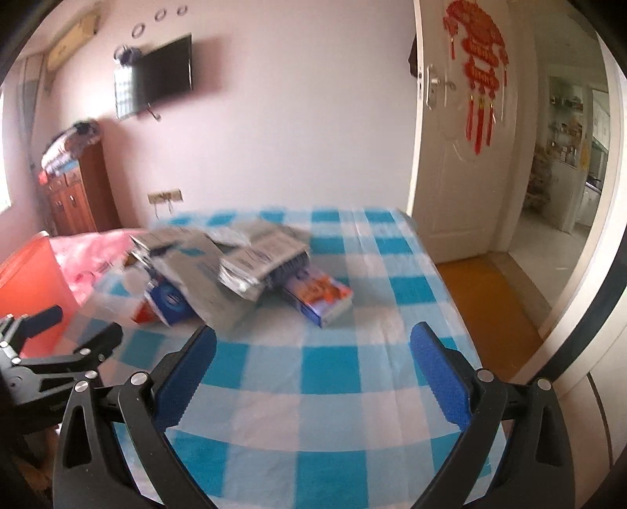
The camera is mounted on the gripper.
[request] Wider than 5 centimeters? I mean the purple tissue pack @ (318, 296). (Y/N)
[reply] Y
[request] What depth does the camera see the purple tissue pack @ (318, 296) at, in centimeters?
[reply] 26.5
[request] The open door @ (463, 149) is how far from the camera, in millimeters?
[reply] 947
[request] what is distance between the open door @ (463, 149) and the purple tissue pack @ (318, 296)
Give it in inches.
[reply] 45.6
